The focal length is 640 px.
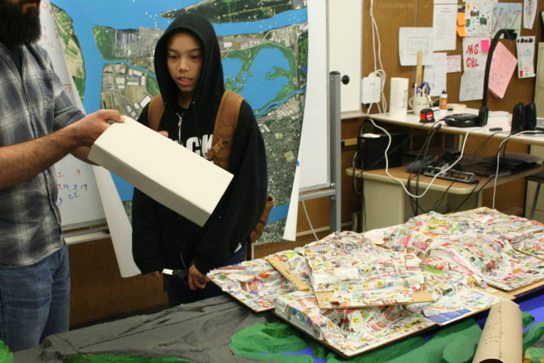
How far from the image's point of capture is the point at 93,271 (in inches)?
119

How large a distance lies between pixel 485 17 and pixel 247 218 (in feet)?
10.5

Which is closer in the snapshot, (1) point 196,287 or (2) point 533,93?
(1) point 196,287

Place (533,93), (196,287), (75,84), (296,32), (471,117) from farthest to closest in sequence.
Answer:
(533,93), (471,117), (296,32), (75,84), (196,287)

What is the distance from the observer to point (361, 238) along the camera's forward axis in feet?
6.27

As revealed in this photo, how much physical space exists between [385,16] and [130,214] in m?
2.17

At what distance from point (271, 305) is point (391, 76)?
2.80m

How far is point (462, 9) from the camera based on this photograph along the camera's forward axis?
4.42 m

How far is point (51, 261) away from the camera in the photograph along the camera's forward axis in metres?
1.80

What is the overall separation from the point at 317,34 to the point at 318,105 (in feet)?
1.14

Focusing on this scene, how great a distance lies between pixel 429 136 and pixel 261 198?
1.78m

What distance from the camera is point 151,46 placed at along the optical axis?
2.72 m

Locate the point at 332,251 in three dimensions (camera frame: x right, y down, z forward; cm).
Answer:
(17, 20, 181)

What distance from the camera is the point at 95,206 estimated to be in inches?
107

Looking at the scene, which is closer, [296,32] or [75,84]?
[75,84]

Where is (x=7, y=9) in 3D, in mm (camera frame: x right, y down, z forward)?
(-691, -451, 1634)

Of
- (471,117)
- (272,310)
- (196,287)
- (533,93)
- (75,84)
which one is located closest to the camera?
(272,310)

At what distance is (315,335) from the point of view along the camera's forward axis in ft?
4.72

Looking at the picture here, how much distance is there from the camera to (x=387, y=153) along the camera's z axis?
3821mm

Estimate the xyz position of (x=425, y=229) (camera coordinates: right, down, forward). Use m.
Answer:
(0.48, 0.15, 2.03)

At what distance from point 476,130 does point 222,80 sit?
1966mm

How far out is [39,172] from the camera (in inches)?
61.5

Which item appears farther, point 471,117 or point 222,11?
point 471,117
